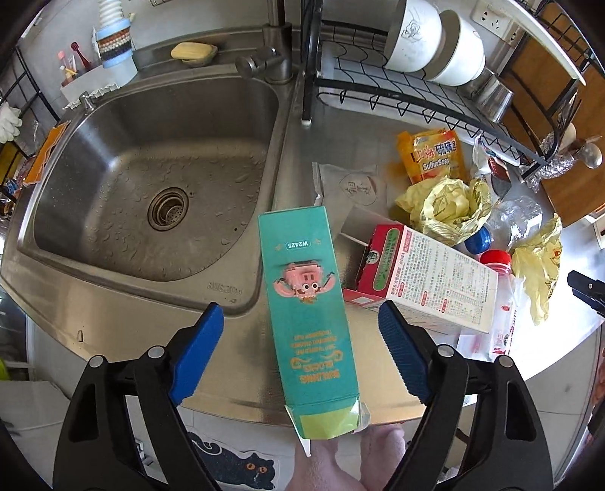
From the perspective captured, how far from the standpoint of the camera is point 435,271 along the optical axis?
15.1 centimetres

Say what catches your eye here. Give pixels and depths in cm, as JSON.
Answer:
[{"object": "red-and-white box", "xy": [427, 278], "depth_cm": 14.9}, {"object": "orange soap packet", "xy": [431, 155], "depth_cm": 22.1}, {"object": "steel sink", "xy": [151, 189], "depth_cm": 47.8}, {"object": "teal carton", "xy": [308, 302], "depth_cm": 11.8}]

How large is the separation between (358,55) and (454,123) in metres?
0.190

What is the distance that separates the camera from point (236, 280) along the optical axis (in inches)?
8.22

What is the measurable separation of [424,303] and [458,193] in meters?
0.118

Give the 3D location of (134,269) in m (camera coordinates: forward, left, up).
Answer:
(0.409, 0.366, -0.058)

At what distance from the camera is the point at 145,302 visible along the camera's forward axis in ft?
0.613

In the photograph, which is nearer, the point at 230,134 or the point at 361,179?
the point at 361,179

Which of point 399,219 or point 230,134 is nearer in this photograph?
point 399,219

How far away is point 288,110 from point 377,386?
0.345 m

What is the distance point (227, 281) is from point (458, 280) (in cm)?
20.0

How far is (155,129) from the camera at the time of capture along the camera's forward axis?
435 millimetres

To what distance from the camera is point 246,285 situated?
0.672ft

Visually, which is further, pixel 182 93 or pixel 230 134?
pixel 230 134

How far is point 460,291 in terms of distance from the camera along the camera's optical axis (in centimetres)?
14.7

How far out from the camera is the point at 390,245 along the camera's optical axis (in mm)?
161

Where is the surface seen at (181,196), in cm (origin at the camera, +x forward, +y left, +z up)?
(48.0, 28.0, 10.7)

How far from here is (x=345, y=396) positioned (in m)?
0.102
